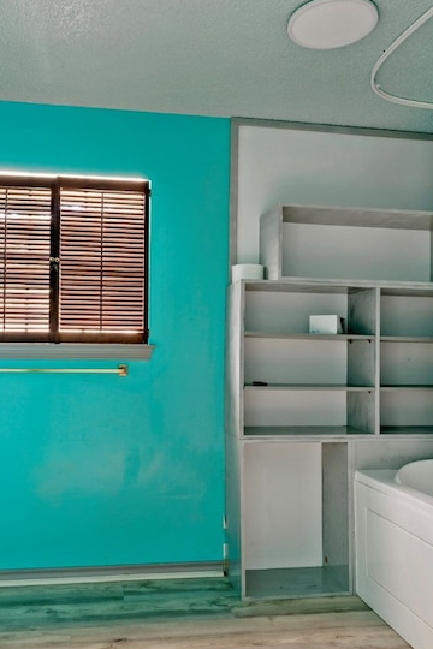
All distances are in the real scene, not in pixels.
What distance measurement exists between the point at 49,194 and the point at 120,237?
45 cm

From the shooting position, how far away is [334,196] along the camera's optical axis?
3.56 metres

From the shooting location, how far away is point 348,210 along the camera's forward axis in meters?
3.26

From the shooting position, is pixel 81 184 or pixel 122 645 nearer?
pixel 122 645

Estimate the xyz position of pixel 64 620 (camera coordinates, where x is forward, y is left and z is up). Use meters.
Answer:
(2.66, 0.69, -1.35)

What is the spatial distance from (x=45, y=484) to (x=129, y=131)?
199 centimetres

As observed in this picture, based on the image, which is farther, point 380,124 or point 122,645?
point 380,124

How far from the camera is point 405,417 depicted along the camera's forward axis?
3519 mm

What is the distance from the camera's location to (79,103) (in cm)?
323

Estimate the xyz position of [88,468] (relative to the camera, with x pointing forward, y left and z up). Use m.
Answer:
(3.20, 0.69, -0.78)

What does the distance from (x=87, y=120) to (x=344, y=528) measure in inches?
103

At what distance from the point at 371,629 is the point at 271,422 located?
3.78 ft

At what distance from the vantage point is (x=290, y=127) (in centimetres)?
351

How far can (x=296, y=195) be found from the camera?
139 inches

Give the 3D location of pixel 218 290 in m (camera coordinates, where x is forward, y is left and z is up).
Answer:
(3.42, -0.01, 0.19)

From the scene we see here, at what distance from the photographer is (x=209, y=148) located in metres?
3.43

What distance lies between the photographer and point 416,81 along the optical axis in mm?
2953

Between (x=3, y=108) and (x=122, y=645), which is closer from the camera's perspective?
(x=122, y=645)

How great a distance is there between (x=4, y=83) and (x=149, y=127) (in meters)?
0.79

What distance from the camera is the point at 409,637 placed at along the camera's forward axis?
252cm

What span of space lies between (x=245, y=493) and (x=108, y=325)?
119 cm
